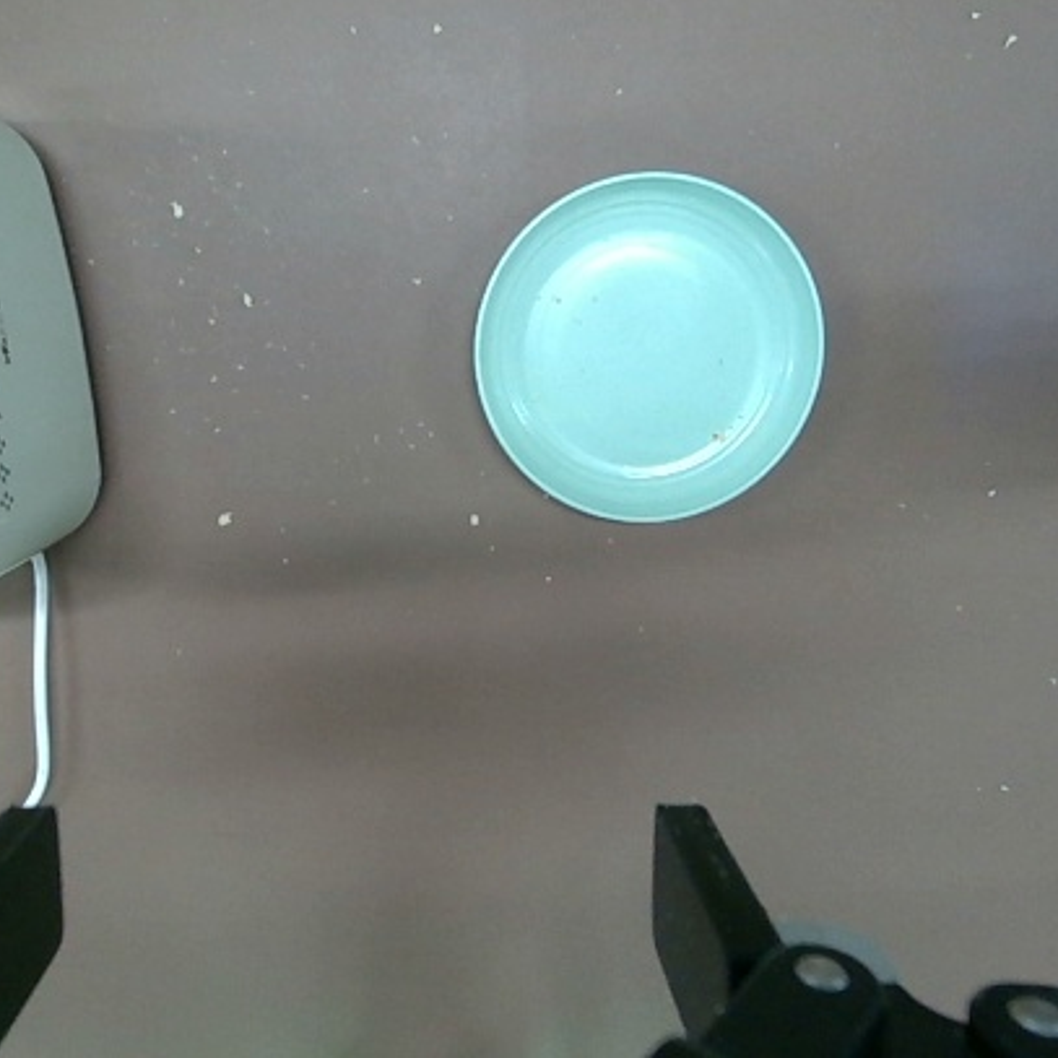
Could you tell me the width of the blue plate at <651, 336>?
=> 197mm.
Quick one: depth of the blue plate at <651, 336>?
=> 588mm.
